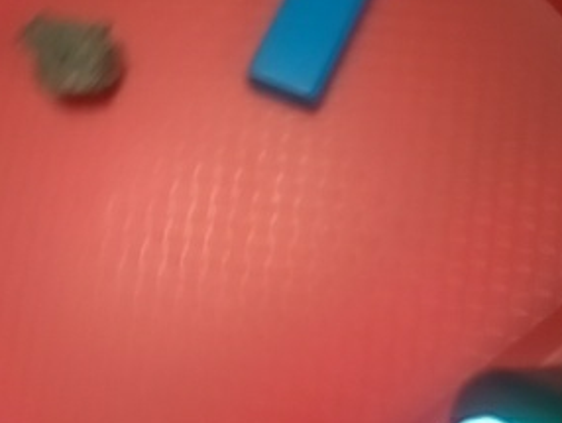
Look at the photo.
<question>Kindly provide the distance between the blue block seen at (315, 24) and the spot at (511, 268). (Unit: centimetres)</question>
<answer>12.1 cm</answer>
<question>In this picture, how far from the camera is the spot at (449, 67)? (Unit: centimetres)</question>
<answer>27.2 cm</answer>
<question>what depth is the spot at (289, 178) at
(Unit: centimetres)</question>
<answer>26.3 cm</answer>
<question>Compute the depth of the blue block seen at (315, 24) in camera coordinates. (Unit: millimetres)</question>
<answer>262 mm</answer>
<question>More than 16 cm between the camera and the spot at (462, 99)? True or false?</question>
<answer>true</answer>
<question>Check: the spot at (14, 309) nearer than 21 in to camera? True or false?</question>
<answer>true</answer>
